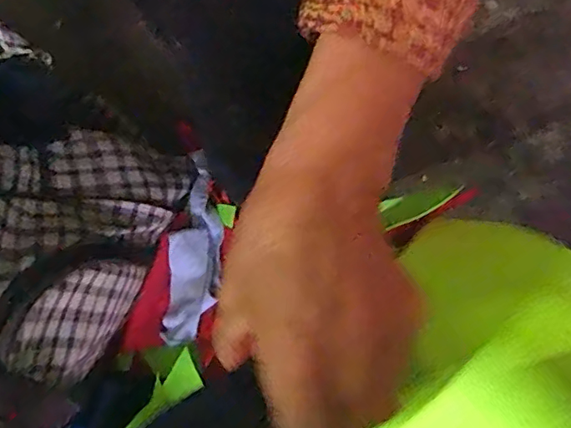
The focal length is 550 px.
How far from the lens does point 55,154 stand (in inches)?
16.88

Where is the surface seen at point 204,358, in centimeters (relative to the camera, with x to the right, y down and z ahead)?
(-6.6, 11.6, 44.7)

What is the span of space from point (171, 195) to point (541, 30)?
1.403ft

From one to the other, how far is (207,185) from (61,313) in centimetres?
17.6

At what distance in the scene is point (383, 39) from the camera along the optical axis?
23.0cm

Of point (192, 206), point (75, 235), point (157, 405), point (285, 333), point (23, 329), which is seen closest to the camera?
point (285, 333)

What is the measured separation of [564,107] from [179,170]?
0.397 metres

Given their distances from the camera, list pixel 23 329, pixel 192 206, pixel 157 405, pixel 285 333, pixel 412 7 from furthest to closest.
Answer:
pixel 192 206, pixel 157 405, pixel 23 329, pixel 412 7, pixel 285 333

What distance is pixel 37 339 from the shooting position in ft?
1.139

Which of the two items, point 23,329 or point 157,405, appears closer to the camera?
point 23,329

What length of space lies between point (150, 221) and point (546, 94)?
1.389 ft

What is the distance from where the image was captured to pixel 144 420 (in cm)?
42.7

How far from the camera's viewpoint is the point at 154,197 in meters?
0.459

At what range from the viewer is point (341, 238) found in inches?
8.49

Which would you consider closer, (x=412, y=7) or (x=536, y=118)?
(x=412, y=7)

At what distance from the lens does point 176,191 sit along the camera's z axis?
48.2cm

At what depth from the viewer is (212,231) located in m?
0.478

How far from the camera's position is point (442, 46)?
0.246 m

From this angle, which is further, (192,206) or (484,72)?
(484,72)

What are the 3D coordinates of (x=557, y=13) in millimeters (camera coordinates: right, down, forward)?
(290, -213, 590)

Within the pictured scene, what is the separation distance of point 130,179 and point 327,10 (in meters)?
0.264

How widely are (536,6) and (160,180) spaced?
1.442 feet

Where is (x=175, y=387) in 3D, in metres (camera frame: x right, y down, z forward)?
(-0.087, 0.137, 0.437)
